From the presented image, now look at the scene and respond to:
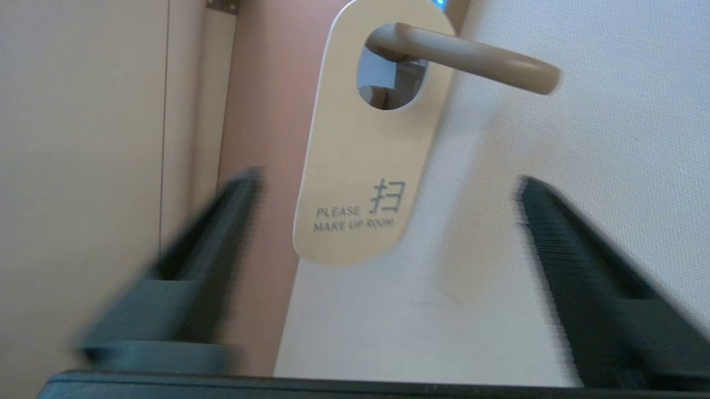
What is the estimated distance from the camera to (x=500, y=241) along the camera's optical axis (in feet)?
0.804

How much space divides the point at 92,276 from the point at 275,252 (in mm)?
299

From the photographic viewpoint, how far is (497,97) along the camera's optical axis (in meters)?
0.237

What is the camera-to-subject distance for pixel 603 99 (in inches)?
7.71

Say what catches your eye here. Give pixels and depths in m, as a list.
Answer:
- lever (471, 57): 0.181 m

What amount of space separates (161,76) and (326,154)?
1.393 ft

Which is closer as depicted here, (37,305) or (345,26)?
(345,26)

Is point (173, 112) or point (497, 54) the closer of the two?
point (497, 54)

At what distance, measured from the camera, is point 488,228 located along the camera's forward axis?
0.819 feet

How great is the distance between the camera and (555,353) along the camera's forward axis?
0.224 metres

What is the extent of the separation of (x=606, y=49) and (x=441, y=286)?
189 millimetres

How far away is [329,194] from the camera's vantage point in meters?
0.228

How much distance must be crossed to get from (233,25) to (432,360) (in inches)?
23.14

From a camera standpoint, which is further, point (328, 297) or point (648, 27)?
point (328, 297)

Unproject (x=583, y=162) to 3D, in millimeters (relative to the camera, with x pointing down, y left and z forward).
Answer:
(-22, -131, 205)

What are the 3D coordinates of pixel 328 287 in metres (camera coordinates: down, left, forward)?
(0.094, 0.032, 0.387)

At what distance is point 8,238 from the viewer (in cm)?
46.7

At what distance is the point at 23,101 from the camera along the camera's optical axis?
0.422m
